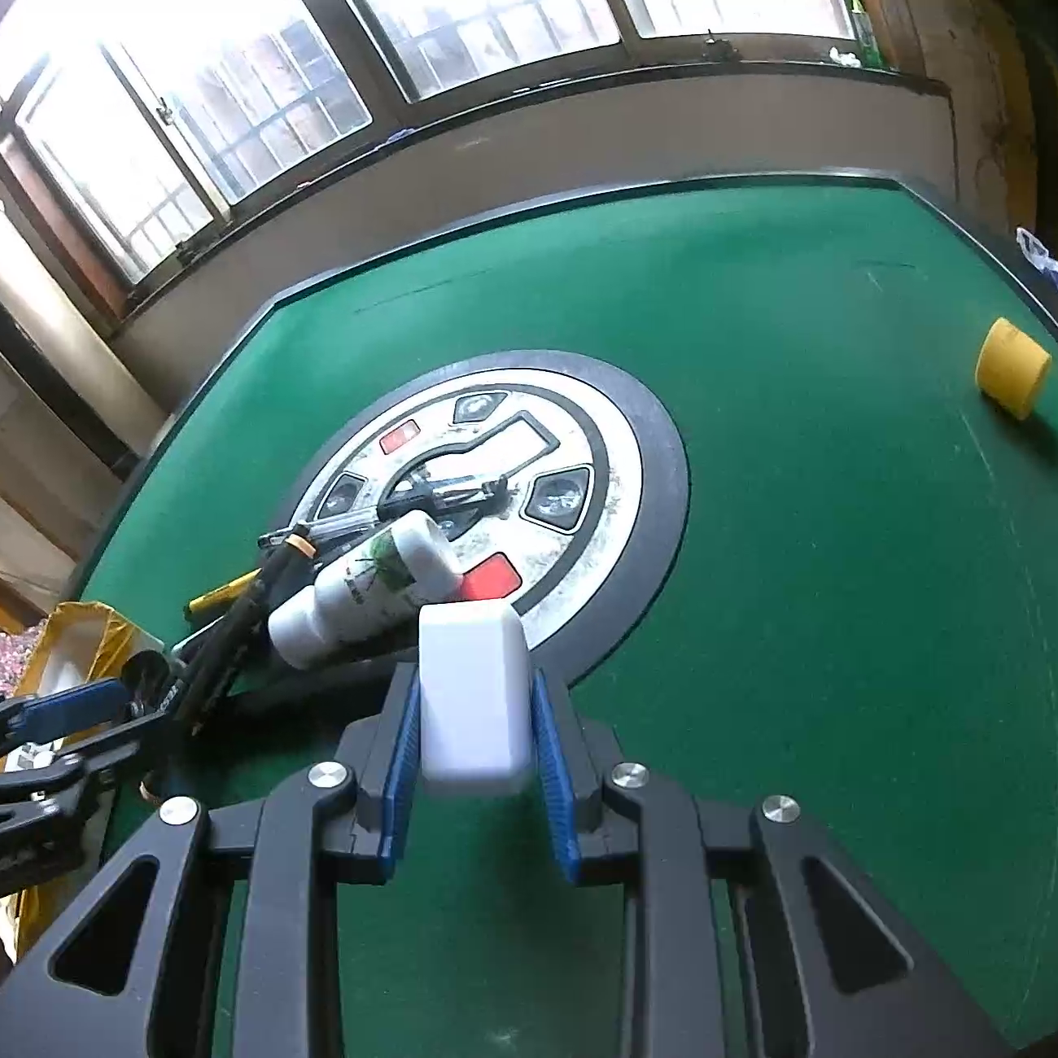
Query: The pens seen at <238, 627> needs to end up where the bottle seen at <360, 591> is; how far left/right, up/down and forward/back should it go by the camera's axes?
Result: Right 2.5 in, up 0.8 in and back 0.9 in
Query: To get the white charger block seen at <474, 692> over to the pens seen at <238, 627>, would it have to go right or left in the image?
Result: Left
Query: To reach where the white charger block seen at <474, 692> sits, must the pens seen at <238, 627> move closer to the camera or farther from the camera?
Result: Closer
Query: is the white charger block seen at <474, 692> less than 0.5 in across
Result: No
